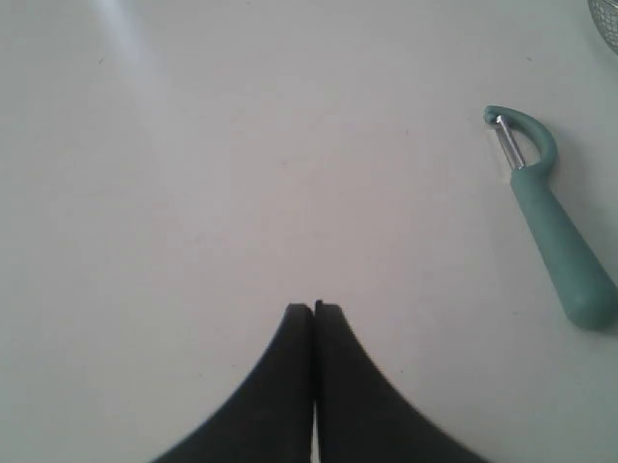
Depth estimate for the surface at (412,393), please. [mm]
216mm

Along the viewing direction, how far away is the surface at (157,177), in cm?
33.0cm

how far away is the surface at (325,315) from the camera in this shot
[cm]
10.8cm

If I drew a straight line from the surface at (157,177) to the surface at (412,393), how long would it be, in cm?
21.7cm

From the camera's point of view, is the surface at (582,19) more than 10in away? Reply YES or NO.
YES

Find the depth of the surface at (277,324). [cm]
24.6cm

